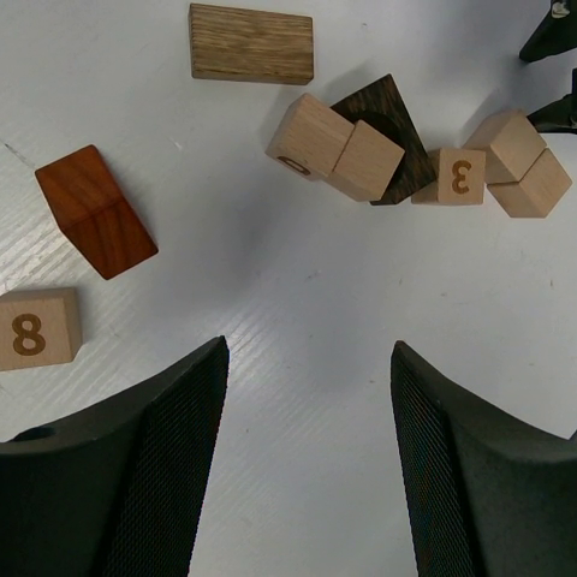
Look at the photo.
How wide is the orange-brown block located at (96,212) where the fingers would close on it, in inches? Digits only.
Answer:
1.2
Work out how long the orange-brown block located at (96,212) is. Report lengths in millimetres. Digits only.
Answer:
57
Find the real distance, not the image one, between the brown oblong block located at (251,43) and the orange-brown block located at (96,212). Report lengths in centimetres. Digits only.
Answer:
10.8
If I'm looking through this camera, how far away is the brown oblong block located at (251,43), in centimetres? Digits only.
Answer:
22.4
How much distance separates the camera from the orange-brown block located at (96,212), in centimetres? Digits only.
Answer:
20.0
